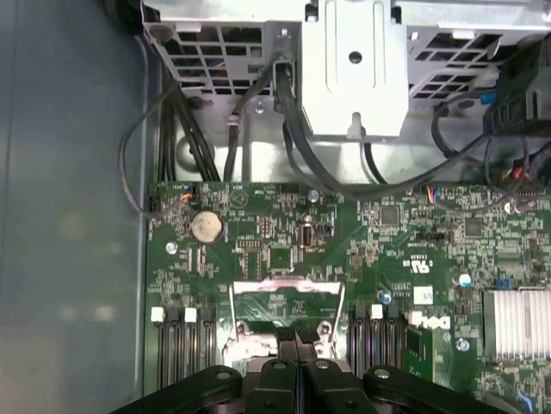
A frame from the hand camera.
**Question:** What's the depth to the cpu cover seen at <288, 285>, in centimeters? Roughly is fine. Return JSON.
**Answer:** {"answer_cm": 23}

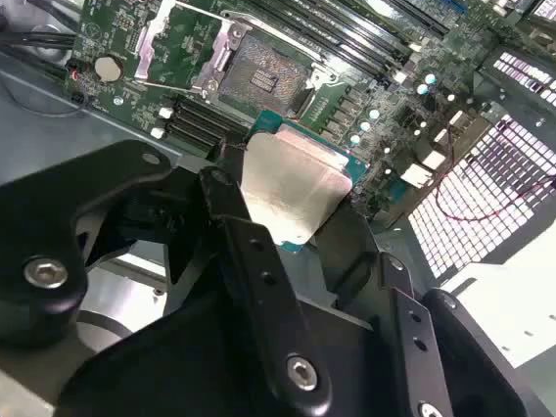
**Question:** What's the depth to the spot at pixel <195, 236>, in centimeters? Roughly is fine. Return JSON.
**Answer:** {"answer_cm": 10}

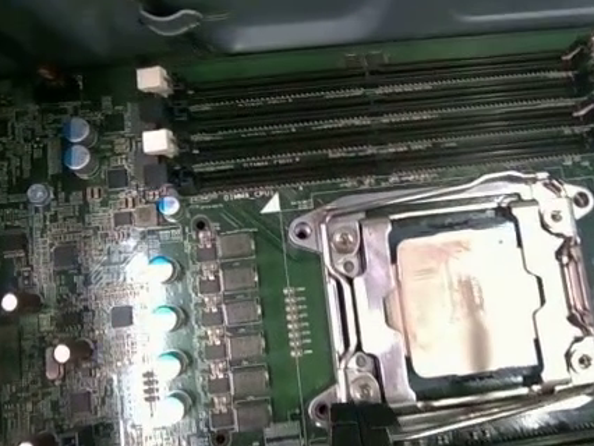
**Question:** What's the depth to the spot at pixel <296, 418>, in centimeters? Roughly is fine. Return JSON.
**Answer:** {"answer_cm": 17}

